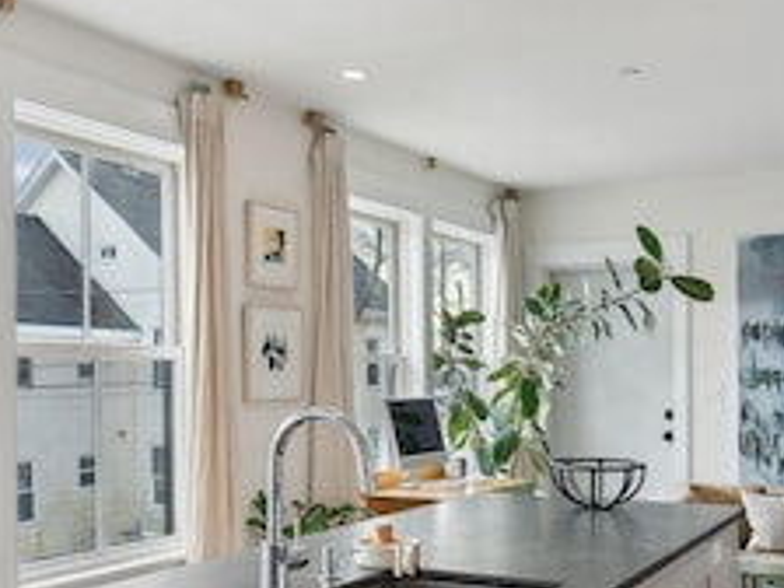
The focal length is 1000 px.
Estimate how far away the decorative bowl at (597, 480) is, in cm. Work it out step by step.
Endpoints: (549, 478), (646, 478)
Actual span ~ 29.7 cm
Span in pixels = 646 - 549 = 97 px
Depth = focal length * actual span / span in pixels = 1000 * 29.7 / 97 = 306.2 cm
